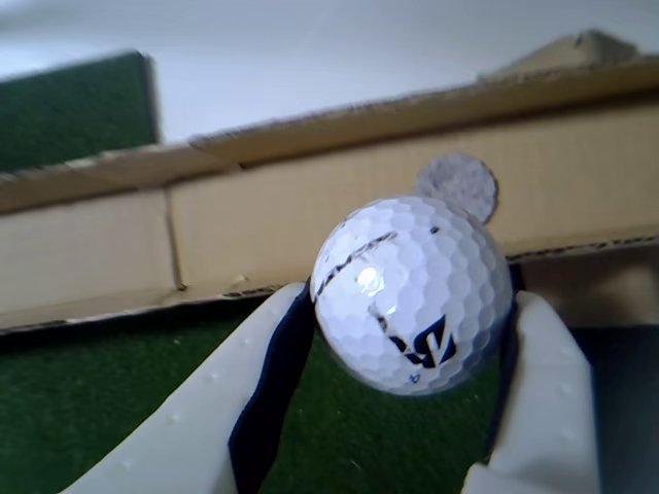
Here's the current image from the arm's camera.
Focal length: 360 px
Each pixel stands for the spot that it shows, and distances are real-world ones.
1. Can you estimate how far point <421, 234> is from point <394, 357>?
About 3 centimeters.
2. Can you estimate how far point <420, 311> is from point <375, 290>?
About 1 centimeter.
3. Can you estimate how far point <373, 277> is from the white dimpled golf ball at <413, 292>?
About 1 centimeter.
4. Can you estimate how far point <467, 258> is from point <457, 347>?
About 2 centimeters.
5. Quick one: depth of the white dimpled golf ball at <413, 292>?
About 8 centimeters.
